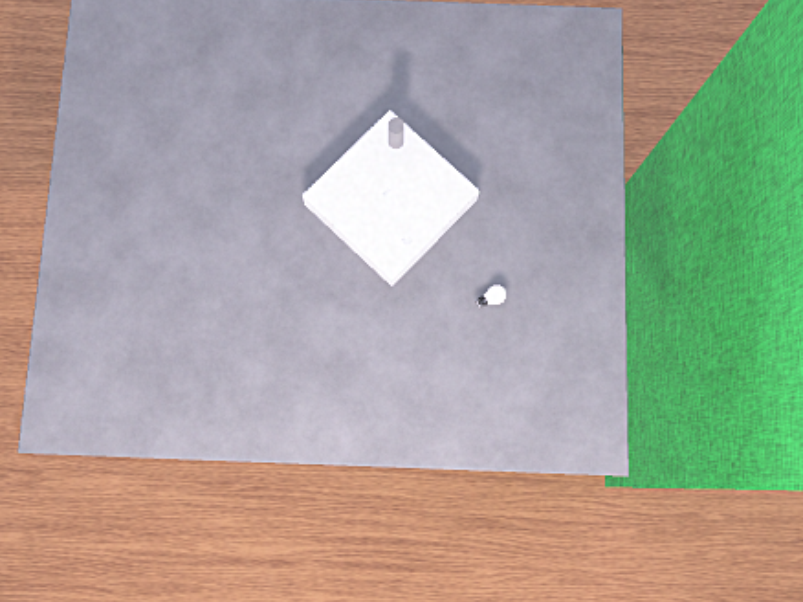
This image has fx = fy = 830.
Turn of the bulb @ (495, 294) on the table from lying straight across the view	27 deg
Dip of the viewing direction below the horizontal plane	78 deg
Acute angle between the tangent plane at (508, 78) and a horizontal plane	0 deg
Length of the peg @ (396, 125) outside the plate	4.8 centimetres
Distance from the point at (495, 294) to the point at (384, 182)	20.4 centimetres
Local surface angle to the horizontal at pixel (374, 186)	1 deg
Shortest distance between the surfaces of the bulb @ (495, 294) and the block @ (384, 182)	9.1 centimetres
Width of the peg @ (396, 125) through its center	2.2 centimetres
